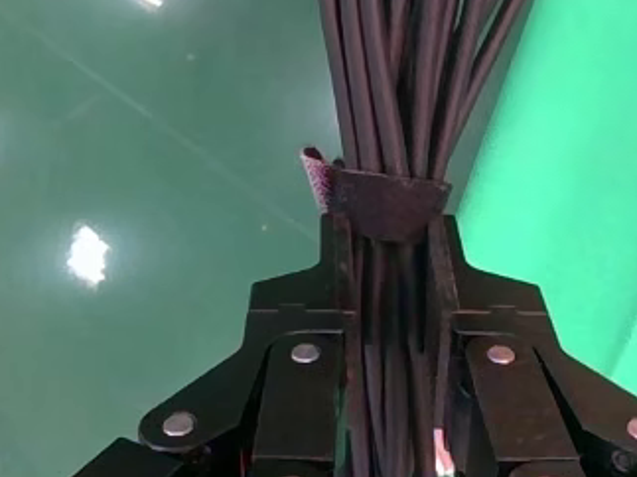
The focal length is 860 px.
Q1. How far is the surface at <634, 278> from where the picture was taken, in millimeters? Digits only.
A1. 425

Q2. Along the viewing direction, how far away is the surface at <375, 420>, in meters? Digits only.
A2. 0.16

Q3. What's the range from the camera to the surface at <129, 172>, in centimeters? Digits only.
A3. 70

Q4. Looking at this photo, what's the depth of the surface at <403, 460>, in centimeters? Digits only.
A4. 16

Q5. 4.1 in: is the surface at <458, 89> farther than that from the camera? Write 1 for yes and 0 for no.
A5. 1

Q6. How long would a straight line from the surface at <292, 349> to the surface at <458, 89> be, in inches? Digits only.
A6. 2

